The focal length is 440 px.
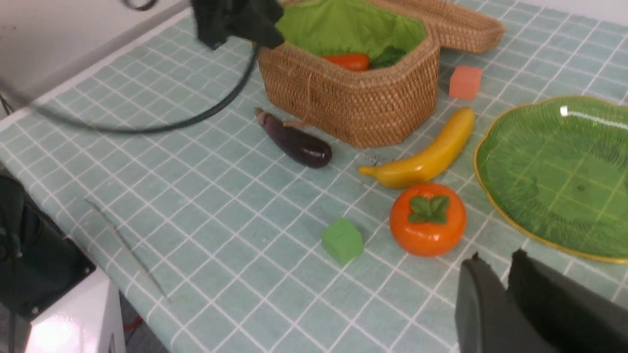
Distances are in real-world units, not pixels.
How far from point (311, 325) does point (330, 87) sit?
0.293m

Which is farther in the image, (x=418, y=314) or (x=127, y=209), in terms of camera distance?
(x=127, y=209)

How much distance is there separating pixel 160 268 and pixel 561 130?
0.546 metres

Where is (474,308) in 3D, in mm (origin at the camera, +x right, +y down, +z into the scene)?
(30, 25, 89)

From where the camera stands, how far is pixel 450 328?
45.5 centimetres

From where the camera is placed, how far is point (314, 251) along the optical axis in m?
0.538

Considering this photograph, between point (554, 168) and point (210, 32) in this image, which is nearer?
point (210, 32)

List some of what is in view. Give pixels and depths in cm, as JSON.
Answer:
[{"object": "green block", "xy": [342, 240], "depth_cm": 50.3}, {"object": "persimmon", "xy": [426, 220], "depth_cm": 47.3}]

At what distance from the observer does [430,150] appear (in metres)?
0.567

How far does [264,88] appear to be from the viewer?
76.8 cm

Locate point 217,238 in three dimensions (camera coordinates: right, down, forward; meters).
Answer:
(-0.138, 0.070, 0.575)

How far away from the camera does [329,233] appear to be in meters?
0.510

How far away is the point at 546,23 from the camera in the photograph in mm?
769

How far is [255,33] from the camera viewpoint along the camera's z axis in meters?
0.447

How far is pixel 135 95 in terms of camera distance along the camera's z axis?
2.709ft

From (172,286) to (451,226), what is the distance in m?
0.333

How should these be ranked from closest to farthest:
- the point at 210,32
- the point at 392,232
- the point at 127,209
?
the point at 210,32
the point at 392,232
the point at 127,209

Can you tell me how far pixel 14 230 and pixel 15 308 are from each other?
12.1 centimetres
